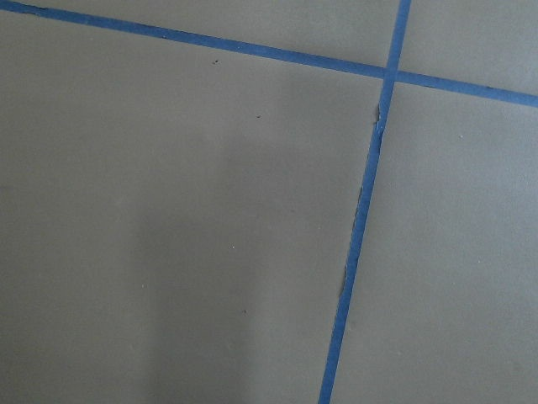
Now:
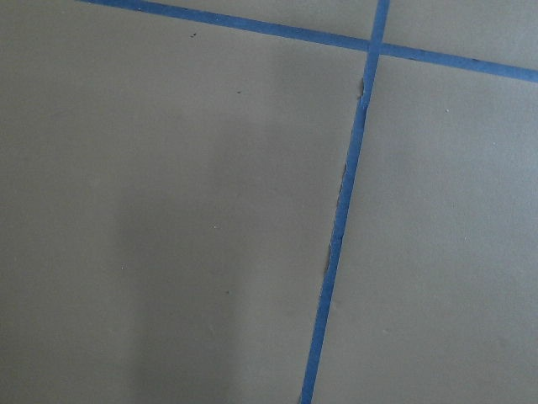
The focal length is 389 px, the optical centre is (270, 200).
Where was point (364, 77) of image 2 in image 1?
[380, 103]
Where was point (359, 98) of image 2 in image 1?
[375, 123]
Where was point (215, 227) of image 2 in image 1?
[233, 247]
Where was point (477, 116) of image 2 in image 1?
[491, 142]
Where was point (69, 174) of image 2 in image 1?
[93, 194]
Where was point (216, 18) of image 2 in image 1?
[237, 45]
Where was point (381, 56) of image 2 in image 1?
[396, 83]
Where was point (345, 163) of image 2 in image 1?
[361, 187]
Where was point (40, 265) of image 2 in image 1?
[63, 282]
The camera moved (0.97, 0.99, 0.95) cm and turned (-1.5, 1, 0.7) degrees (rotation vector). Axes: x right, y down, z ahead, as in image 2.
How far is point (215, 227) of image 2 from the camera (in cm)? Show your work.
In image 1: (233, 247)
Lens distortion: small
With the camera's turn undone = (233, 247) rotated by (1.5, -1, -0.7) degrees = (227, 237)
Disparity in x = 227 - 215 = 12 px
Pixels from centre = 227 - 270 = -43 px
Depth = (focal length * move right - pixels from centre * move ahead) / disparity = (389 * 0.97 - (-43) * 0.95) / 12 = (377.33 - (-40.85)) / 12 = 418.18 / 12 = 34.8 cm
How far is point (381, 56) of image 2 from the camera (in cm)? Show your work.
In image 1: (396, 83)
Lens distortion: small
With the camera's turn undone = (396, 83) rotated by (1.5, -1, -0.7) degrees = (388, 71)
Disparity in y = 71 - 56 = 15 px
Pixels from centre = 71 - 200 = -129 px
Depth = (focal length * move down - pixels from centre * move ahead) / disparity = (389 * 0.99 - (-129) * 0.95) / 15 = (385.11 - (-122.55)) / 15 = 507.66 / 15 = 33.8 cm
